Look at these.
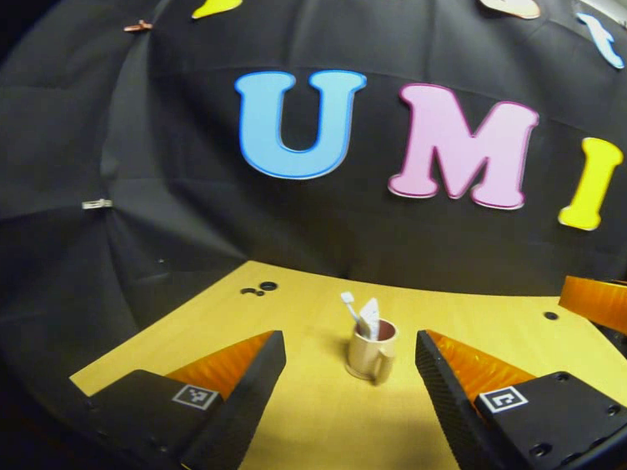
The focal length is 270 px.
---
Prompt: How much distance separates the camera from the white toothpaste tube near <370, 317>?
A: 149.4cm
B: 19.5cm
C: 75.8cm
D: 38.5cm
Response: D

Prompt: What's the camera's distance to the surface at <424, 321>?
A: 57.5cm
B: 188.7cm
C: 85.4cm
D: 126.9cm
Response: A

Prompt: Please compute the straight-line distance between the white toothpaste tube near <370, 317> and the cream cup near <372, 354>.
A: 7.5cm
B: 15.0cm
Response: A

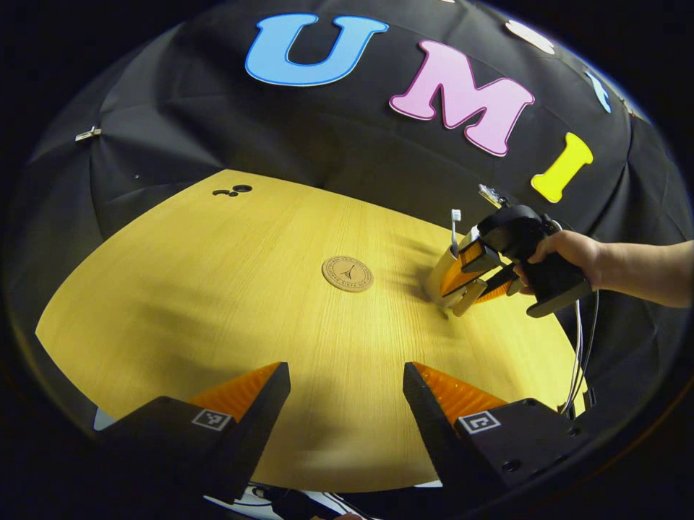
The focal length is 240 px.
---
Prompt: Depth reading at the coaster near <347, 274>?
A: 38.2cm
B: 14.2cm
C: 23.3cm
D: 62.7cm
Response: A

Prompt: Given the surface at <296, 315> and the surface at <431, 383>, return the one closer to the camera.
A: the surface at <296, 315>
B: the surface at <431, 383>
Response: B

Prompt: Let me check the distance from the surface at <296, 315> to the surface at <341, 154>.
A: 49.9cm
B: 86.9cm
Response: A

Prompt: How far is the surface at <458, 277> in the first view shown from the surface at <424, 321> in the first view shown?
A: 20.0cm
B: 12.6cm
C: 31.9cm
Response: A

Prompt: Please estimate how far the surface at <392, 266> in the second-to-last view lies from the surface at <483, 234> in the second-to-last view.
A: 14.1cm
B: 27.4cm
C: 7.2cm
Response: B

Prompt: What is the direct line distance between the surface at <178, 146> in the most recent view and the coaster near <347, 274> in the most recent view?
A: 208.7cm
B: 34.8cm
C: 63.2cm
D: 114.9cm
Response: C

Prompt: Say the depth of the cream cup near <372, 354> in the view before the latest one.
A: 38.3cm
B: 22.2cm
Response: A

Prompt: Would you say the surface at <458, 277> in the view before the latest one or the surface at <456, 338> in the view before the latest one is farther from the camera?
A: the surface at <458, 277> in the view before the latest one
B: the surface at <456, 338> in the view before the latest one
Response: A

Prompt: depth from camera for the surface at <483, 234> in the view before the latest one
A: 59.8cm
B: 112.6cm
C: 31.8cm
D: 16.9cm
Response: A

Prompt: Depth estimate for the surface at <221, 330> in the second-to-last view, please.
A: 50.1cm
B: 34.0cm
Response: A

